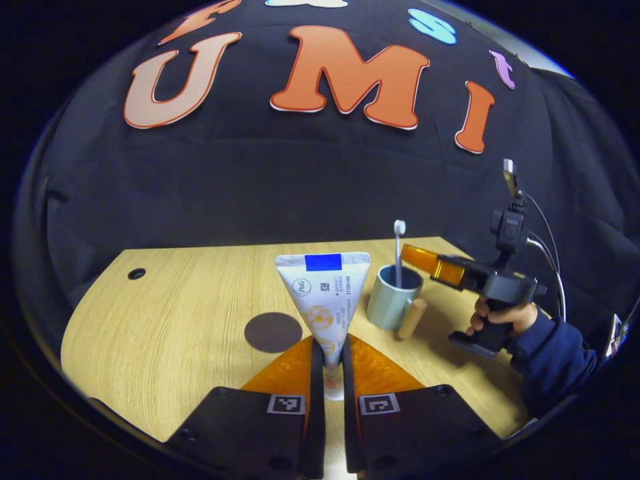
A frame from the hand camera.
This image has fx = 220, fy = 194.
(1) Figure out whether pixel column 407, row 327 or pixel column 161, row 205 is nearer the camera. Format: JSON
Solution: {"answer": "pixel column 407, row 327"}
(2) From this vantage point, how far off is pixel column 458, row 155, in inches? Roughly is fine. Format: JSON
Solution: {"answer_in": 20}
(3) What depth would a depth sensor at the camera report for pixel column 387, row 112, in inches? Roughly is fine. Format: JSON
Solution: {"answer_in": 17}
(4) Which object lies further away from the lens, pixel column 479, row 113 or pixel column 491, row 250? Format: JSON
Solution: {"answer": "pixel column 491, row 250"}
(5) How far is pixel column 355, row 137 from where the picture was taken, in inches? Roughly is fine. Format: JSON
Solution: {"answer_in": 18}
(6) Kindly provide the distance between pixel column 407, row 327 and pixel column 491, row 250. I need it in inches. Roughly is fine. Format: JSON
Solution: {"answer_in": 31}
